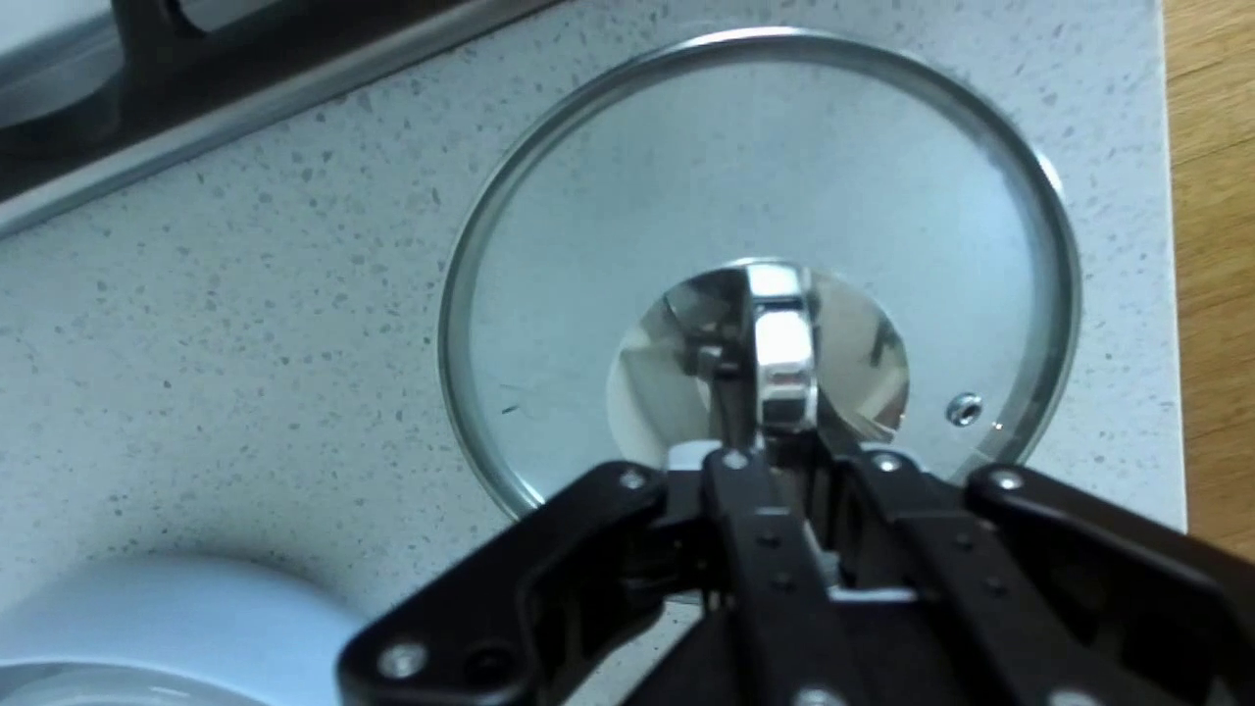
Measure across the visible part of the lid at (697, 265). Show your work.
Physical span ≈ 19.6 cm
Edges: (446, 286), (1071, 235)
Span in the image = √((1071 − 446)² + (286 − 235)²) = 627 px
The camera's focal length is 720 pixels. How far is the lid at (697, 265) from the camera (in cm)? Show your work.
Depth = focal length × physical span / span in the image = 720 × 19.6 / 627 = 22.5 cm
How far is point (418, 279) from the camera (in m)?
0.227
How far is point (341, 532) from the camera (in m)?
0.269
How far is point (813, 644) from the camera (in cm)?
7.6
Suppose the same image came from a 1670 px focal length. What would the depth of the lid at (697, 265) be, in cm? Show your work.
Depth = focal length × physical span / span in the image = 1670 × 19.6 / 627 = 52.2 cm
